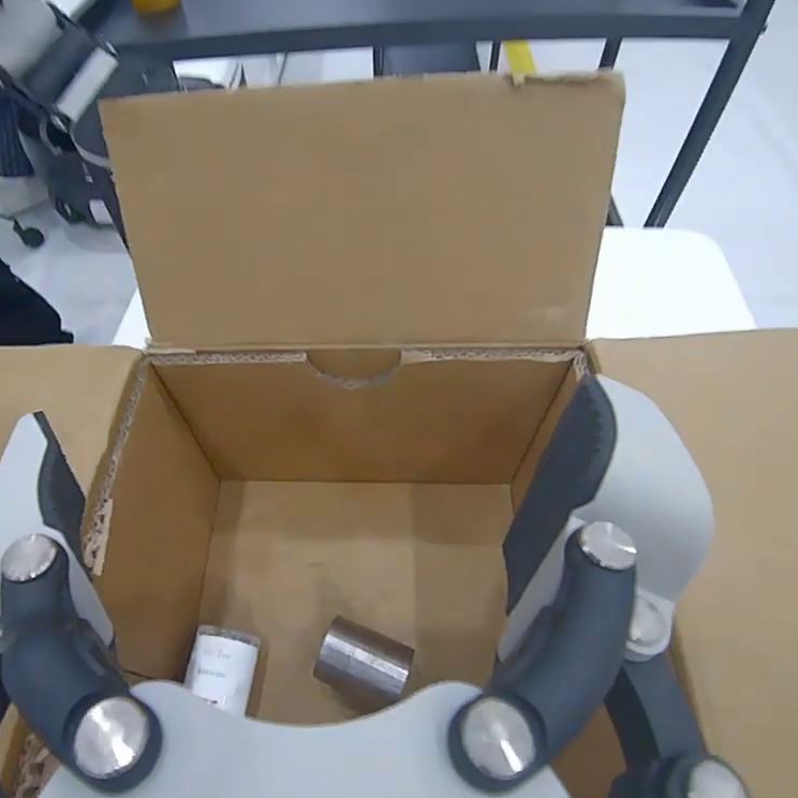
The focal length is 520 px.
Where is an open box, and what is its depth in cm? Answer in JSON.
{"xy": [355, 224], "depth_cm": 22.7}
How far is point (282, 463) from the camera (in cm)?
35.8
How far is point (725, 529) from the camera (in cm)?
18.6
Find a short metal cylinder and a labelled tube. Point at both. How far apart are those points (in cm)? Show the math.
Short metal cylinder: pixel (360, 665), depth ~ 28.1 cm
Labelled tube: pixel (225, 665), depth ~ 29.1 cm
Gap across the image ~ 7.6 cm
Depth gap = 29.1 - 28.1 = 1.0 cm
Total distance = sqrt(gap across the image**2 + depth gap**2) = sqrt(7.6**2 + 1.0**2) = 7.7 cm
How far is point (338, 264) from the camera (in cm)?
23.7
